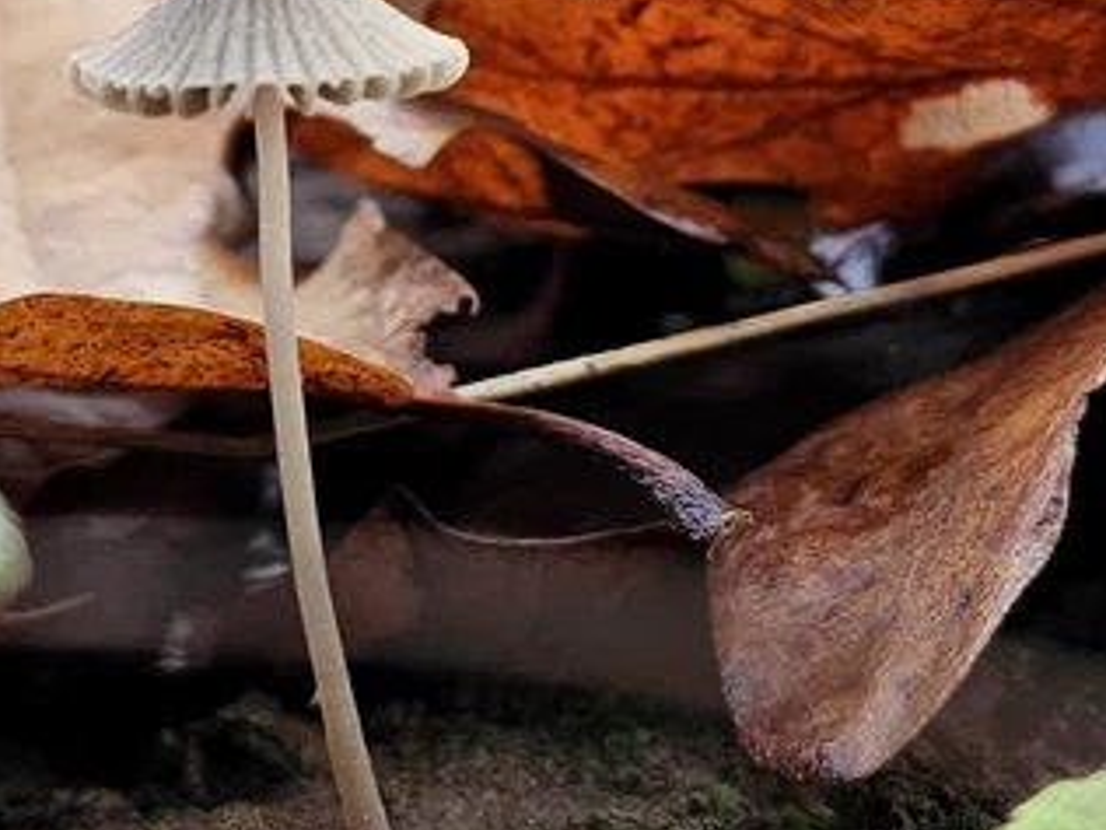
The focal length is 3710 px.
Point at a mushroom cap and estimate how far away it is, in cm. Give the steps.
Position in the image: (264, 36)
Edges: (75, 54), (456, 40)
Apparent size = √((456 - 75)² + (54 - 40)²) = 381 px
True size ≈ 1.9 cm
Distance from the camera = focal length · true size / apparent size = 3710 · 1.9 / 381 = 18.5 cm
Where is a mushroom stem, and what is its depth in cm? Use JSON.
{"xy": [323, 600], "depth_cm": 18.0}
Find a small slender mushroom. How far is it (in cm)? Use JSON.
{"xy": [281, 68], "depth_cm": 18.3}
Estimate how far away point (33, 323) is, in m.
0.20
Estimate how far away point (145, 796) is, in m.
0.20
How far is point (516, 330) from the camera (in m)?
0.22
